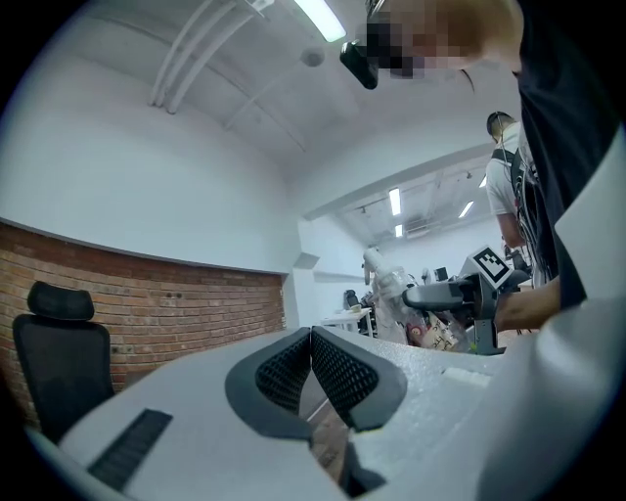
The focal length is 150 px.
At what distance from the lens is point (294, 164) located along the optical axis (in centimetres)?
219.3

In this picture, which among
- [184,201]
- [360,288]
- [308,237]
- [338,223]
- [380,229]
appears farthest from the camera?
[380,229]

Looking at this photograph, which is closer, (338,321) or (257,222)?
(257,222)

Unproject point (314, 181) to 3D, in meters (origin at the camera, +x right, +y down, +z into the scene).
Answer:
(0.023, -0.961, 1.912)

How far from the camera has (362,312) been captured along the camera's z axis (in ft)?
7.354

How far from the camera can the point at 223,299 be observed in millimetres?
1121

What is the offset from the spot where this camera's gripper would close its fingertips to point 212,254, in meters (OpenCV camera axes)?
(-0.788, -0.028, 0.918)

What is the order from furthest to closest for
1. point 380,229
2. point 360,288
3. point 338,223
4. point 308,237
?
point 380,229
point 360,288
point 338,223
point 308,237

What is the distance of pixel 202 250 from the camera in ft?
3.181

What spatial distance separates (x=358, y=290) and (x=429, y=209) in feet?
14.106

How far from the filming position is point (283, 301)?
5.577 ft

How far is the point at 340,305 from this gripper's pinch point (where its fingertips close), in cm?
311.2

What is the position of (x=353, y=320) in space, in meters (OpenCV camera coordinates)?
(0.578, 0.977, 1.947)

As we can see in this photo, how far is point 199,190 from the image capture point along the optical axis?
3.355ft

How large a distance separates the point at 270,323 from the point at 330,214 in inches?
115.75

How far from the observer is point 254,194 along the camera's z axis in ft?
5.233

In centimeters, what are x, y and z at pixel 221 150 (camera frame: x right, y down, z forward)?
(-100.7, -112.3, 129.5)

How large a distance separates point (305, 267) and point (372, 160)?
155.3 cm

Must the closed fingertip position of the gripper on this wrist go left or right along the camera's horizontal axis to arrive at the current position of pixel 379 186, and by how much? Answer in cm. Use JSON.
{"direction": "right", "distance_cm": 76.1}

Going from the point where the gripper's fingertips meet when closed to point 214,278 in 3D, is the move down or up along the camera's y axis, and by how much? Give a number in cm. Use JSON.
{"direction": "down", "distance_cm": 17.4}

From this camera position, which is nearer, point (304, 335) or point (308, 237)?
point (304, 335)

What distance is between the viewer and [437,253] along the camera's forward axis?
201.47 inches

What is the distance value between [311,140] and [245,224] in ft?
5.978

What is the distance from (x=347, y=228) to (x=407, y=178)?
318.1 cm

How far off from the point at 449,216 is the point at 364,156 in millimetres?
6057

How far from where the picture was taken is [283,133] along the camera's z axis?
5.657 ft
